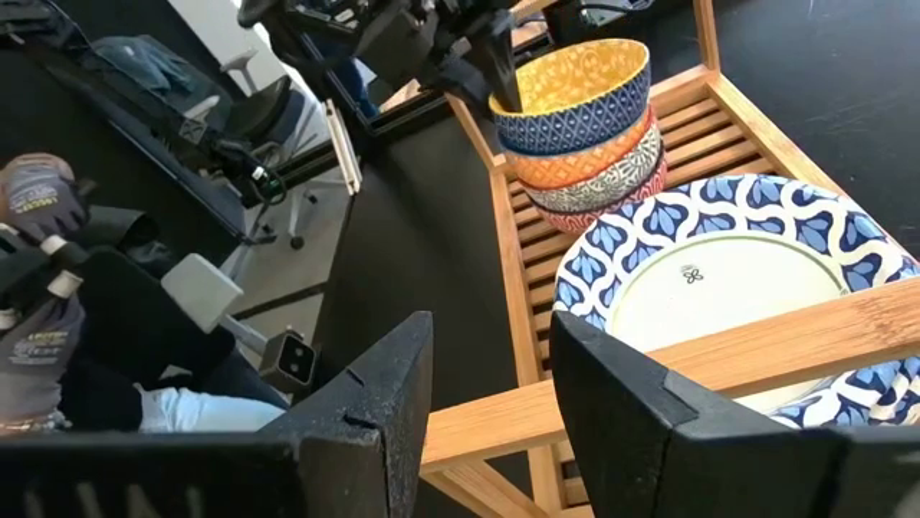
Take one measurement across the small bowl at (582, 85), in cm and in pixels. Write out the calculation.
Actual size ≈ 10.8 cm
Opposite edges: (495, 120), (649, 78)
Size in the image = √((649 − 495)² + (120 − 78)²) = 160 px
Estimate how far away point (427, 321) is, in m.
0.097
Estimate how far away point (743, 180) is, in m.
0.297
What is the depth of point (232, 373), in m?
1.033
